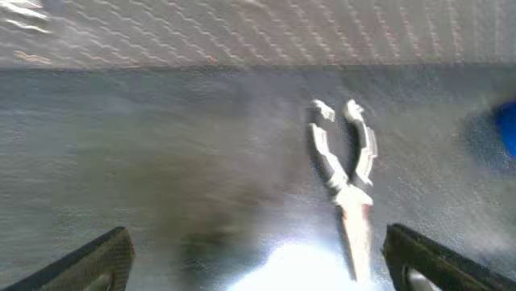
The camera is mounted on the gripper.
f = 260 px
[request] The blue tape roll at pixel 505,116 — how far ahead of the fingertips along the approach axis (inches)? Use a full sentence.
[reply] In the gripper's forward direction, the gap from the tips to the blue tape roll at pixel 505,116 measures 9.4 inches.
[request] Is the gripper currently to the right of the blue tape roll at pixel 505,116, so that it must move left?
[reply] no
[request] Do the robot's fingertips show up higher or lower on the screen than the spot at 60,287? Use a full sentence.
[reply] In the photo, the robot's fingertips appear higher than the spot at 60,287.
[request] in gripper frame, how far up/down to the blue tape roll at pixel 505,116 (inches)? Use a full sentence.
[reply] In gripper coordinates, the vertical correction needed to align with the blue tape roll at pixel 505,116 is 1.3 inches down.
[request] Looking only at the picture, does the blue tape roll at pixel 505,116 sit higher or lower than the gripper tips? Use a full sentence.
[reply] In the picture, the blue tape roll at pixel 505,116 appears higher than the gripper tips.
